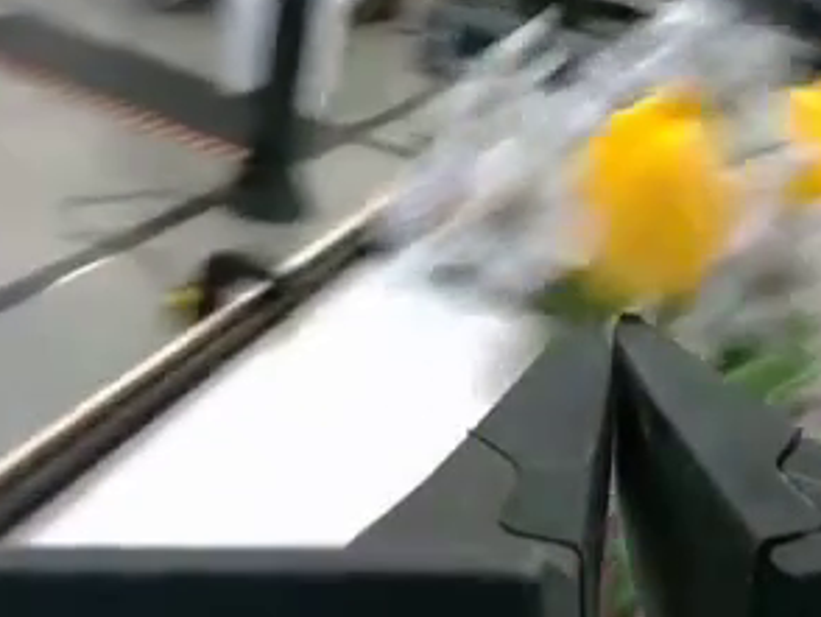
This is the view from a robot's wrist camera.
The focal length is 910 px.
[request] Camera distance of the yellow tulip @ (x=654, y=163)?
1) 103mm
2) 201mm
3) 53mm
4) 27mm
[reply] 2)
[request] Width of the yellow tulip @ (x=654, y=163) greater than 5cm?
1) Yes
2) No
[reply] 2)
